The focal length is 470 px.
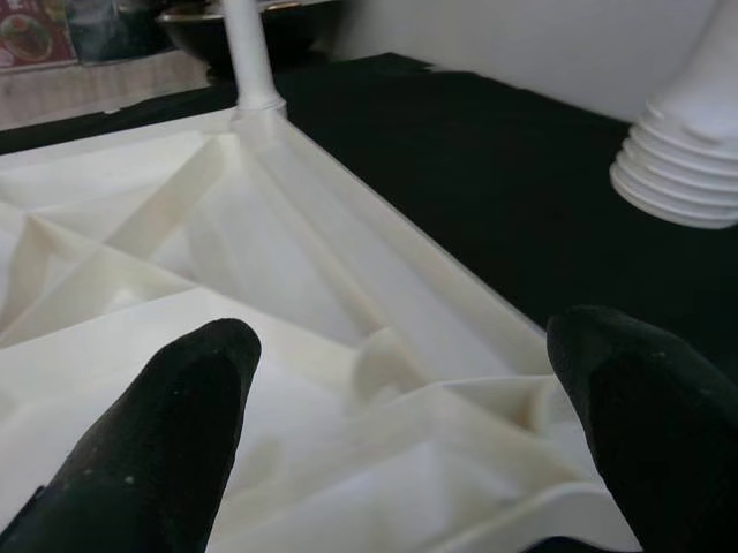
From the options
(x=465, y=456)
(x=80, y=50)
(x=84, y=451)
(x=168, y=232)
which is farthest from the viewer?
(x=80, y=50)

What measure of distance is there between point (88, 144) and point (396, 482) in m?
0.320

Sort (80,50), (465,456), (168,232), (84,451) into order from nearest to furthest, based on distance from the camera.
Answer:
(84,451), (465,456), (168,232), (80,50)

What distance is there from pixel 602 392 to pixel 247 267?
202mm

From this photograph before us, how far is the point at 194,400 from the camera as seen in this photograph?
70 millimetres

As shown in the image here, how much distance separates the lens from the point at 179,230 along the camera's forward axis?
285 millimetres

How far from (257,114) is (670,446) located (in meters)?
0.385

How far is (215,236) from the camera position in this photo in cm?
27.8

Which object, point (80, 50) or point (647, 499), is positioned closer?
point (647, 499)

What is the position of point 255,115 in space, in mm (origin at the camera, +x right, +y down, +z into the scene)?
(-97, -133, 389)

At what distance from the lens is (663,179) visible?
311 millimetres

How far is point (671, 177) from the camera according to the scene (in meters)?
0.308

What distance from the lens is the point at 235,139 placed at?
375 millimetres

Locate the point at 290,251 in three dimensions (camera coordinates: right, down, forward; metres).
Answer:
(-0.046, -0.013, 0.260)

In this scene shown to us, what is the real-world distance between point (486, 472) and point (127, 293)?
0.186 m

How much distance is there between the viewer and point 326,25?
32.07 inches

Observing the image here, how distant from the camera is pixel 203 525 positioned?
0.229 ft

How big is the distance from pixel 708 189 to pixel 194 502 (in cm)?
34.2

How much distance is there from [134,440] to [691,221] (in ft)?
1.123

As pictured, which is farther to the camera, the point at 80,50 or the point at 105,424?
the point at 80,50

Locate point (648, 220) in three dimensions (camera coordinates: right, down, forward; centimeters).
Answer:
(18.1, -3.6, 30.6)

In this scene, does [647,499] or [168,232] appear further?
[168,232]

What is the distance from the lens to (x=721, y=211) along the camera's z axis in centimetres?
29.7
